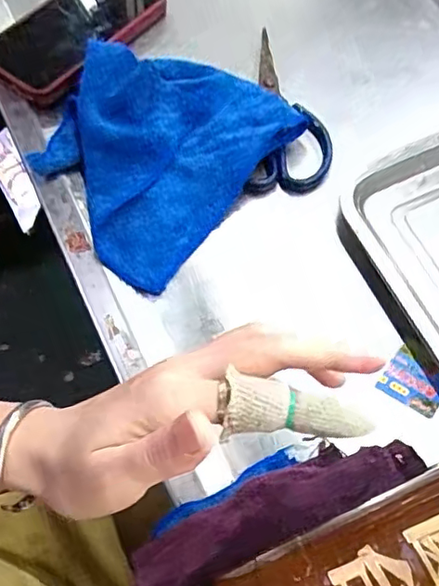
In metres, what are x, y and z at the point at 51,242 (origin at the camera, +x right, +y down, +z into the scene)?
(-0.329, -0.087, 1.198)

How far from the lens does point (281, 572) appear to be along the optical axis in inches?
10.34

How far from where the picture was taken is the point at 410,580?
22.9cm

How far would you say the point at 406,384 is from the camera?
0.41 meters

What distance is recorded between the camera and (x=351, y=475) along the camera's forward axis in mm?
351

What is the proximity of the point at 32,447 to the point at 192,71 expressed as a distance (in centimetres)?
38.3

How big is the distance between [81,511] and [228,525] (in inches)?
4.14

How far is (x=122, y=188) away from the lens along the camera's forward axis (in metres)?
0.48

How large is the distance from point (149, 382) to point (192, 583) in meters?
0.13

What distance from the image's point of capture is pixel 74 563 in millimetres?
438

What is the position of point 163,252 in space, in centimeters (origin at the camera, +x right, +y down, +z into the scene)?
(-4.2, -2.7, 46.4)

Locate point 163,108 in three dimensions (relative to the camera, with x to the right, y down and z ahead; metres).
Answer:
(-0.045, -0.145, 0.518)

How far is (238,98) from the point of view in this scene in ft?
1.73

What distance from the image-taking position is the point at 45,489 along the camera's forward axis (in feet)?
0.86

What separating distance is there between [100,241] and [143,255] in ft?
0.11

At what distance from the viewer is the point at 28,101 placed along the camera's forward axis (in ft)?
1.77

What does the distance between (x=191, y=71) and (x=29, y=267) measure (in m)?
0.77

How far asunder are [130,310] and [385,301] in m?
0.20
